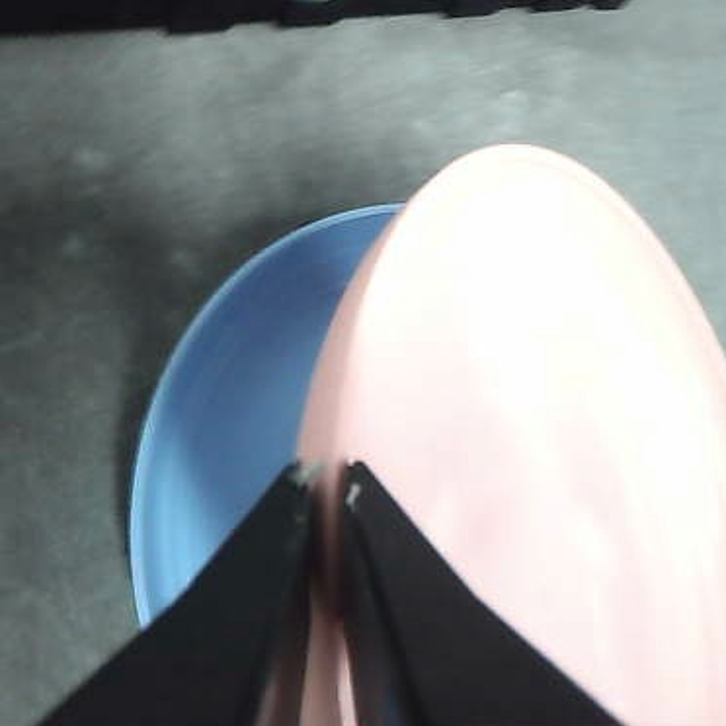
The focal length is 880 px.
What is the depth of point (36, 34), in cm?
29.8
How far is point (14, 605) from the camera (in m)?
0.241
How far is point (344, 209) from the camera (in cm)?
31.9
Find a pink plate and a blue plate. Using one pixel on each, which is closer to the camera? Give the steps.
Pink plate: pixel (547, 436), depth: about 18.8 cm
Blue plate: pixel (225, 436), depth: about 26.5 cm
Comparison: 18.8 < 26.5
Answer: pink plate
